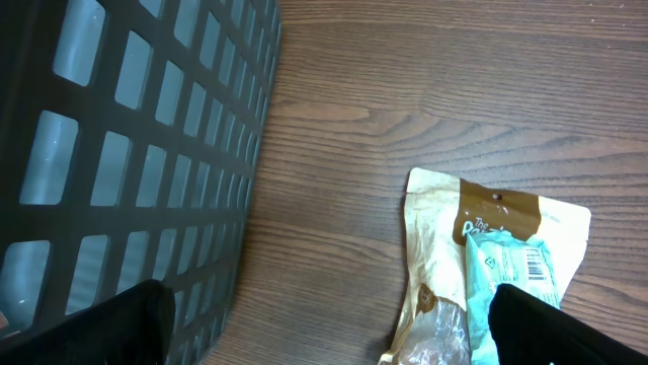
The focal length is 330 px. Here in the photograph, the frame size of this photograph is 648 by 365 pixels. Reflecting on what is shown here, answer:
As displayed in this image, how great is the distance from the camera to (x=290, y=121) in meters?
0.327

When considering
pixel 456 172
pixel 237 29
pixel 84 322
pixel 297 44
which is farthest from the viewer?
pixel 297 44

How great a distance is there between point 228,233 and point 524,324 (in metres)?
0.211

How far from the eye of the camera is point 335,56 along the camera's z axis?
327mm

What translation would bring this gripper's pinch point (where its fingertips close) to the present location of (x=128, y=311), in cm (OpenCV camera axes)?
(-4.6, -0.3, -1.7)

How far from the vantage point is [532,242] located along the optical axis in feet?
0.888

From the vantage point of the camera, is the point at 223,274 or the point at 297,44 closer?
the point at 223,274

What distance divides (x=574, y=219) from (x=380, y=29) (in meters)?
0.246

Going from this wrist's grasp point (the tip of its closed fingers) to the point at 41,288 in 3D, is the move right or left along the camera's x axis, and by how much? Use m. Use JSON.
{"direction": "left", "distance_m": 0.080}

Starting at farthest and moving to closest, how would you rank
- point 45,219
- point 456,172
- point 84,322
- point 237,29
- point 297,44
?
point 297,44, point 456,172, point 237,29, point 45,219, point 84,322

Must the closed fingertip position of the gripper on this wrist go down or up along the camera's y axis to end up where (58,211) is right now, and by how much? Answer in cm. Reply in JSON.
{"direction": "up", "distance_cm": 2.6}

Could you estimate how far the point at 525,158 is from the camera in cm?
29.2

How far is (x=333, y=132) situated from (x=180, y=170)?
0.606ft

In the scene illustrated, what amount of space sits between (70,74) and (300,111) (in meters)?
0.244

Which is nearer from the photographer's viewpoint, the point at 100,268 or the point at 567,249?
the point at 100,268

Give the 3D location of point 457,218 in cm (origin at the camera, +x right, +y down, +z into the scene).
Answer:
(10.9, 2.9, 27.1)

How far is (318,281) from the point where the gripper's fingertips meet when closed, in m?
0.221

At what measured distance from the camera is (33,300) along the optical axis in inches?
3.57

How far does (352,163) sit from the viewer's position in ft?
1.031

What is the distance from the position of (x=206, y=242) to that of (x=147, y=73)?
0.117 m

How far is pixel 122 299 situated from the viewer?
0.078 meters

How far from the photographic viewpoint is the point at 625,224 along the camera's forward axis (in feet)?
0.903

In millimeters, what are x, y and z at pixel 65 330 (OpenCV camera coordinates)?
(-51, 29, 64)

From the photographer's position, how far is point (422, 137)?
307 millimetres

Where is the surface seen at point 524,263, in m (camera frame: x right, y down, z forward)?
(0.154, 0.061, 0.251)

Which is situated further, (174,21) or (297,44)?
(297,44)

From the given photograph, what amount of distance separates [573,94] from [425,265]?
0.671 feet
